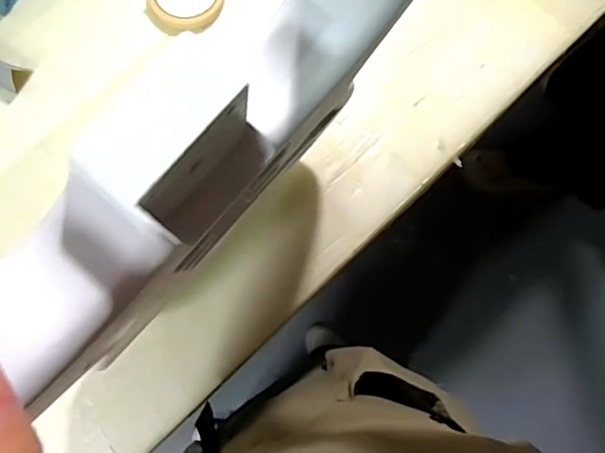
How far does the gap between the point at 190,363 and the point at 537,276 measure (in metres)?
0.999

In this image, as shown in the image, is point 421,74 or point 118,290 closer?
point 118,290

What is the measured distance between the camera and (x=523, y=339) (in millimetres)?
1287

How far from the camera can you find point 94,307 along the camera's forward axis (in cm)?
17.0

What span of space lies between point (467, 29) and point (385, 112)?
5.67 inches

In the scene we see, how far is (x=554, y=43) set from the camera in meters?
0.625

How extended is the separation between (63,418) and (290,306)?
9.72 inches

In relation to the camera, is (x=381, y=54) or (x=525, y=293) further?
(x=525, y=293)

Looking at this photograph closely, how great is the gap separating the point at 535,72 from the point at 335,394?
0.414 metres

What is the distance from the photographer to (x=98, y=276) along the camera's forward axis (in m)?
0.172

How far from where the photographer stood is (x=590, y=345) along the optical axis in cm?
128.7

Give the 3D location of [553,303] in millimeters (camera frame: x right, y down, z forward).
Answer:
(551, 165, 1295)

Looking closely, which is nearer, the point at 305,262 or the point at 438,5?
the point at 305,262

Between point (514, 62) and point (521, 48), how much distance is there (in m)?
0.018

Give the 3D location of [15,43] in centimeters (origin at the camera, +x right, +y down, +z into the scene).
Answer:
(-34.2, -21.9, 56.3)

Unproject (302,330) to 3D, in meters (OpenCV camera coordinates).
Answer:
(-0.010, 0.231, 1.217)

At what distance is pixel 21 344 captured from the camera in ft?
0.492

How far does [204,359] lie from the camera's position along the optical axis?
53.0cm

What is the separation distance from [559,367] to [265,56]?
124.9 centimetres

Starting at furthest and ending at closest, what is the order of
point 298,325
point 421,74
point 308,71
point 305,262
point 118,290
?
point 298,325, point 421,74, point 305,262, point 308,71, point 118,290

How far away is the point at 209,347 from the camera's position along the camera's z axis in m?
0.532

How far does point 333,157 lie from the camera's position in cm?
57.4

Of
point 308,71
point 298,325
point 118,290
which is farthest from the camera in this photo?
point 298,325
